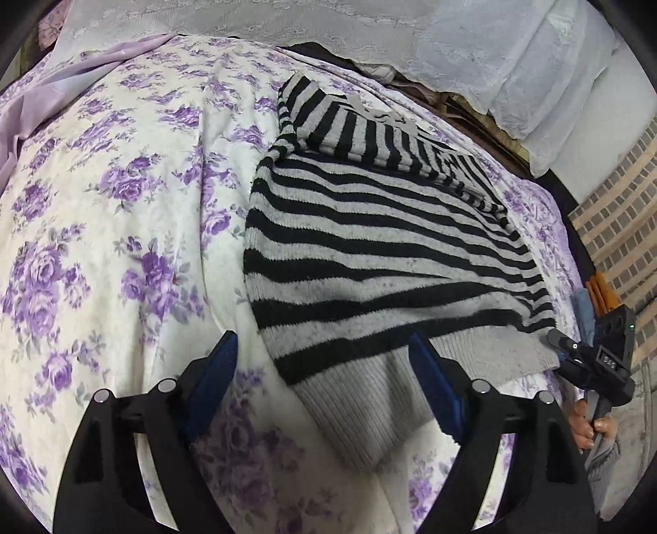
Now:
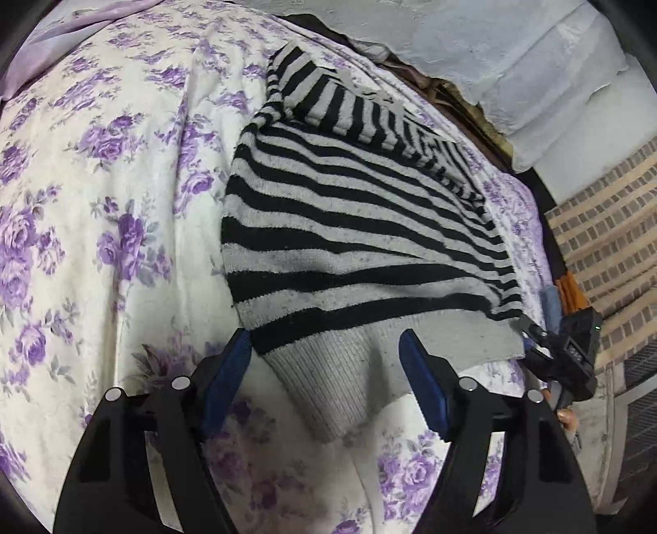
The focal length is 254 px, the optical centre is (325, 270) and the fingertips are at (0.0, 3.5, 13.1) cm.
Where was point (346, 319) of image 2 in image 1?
[373, 347]
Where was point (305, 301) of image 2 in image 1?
[330, 331]
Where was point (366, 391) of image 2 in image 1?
[395, 416]
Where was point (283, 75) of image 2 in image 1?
[294, 106]
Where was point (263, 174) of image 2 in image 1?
[281, 206]
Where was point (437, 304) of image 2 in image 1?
[465, 323]
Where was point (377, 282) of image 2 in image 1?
[403, 306]
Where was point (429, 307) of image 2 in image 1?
[458, 327]
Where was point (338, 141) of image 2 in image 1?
[353, 167]
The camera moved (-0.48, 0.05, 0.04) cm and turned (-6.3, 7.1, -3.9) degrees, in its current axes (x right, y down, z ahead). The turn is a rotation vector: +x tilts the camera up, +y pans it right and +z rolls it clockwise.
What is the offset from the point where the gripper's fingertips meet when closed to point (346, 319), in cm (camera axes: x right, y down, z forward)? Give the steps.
Match in image 1: (373, 347)
Lens distortion: too large to triangulate
Depth ~ 13.9 cm
Right of the camera = (x - centre x) * depth / focal length = (346 - 325) * 13.9 / 254 = 1.1 cm
Down from the camera = (y - centre y) * depth / focal length = (319 - 270) * 13.9 / 254 = 2.7 cm
From the fingertips = (right, down, depth) - fingertips = (1.1, 2.7, 13.9) - (0.0, 3.5, 13.1) = (1.1, -0.8, 0.8) cm
Between the fingers? maybe
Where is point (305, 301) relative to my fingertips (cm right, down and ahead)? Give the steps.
Match in image 1: (330, 331)
Lens distortion: small
With the camera's turn undone = (330, 331) rotated by (6.3, -7.1, 3.9) degrees = (295, 302)
Disparity in x = 295 - 305 = -10 px
Pixels from centre = 295 - 325 = -30 px
Depth = (focal length * move right - pixels from centre * move ahead) / disparity = (254 * (-0.48) - (-30) * 0.04) / (-10) = (-121.92 - (-1.2)) / (-10) = -120.72 / (-10) = 12.1 cm
Right of the camera = (x - centre x) * depth / focal length = (305 - 325) * 12.1 / 254 = -1.0 cm
Down from the camera = (y - centre y) * depth / focal length = (301 - 270) * 12.1 / 254 = 1.5 cm
From the fingertips = (right, down, depth) - fingertips = (-1.0, 1.5, 12.1) - (0.0, 3.5, 13.1) = (-1.0, -2.0, -1.0) cm
Between the fingers? no
